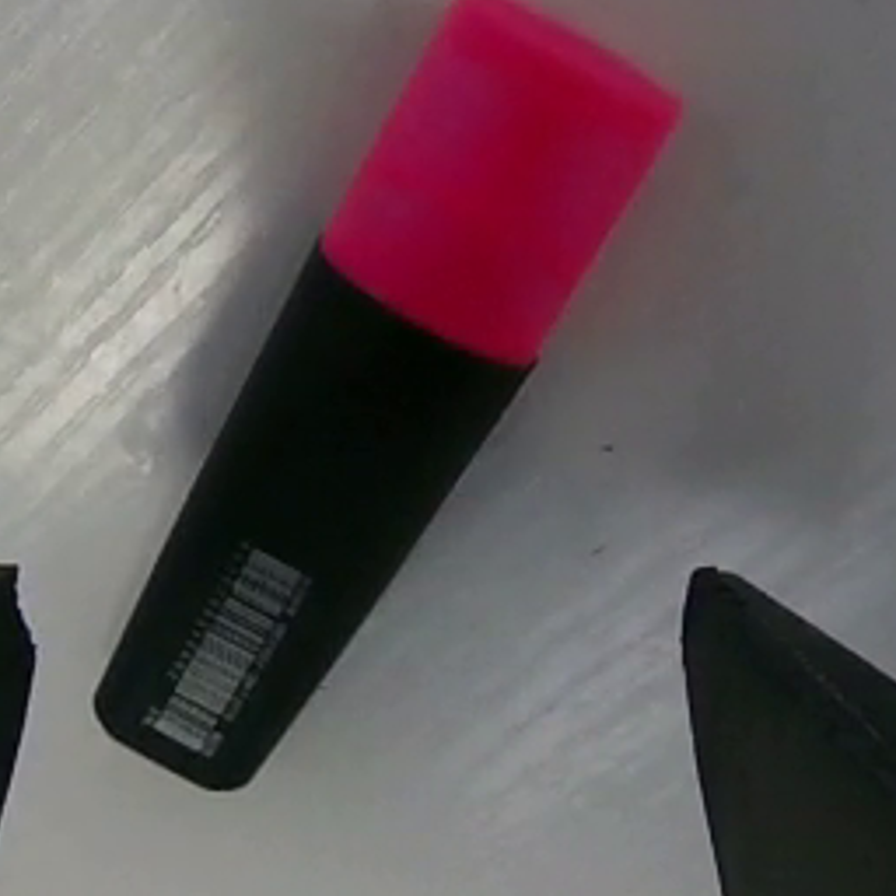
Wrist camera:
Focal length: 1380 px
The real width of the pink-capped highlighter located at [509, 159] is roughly 26 millimeters.
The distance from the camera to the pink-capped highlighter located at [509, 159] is 139 millimeters.
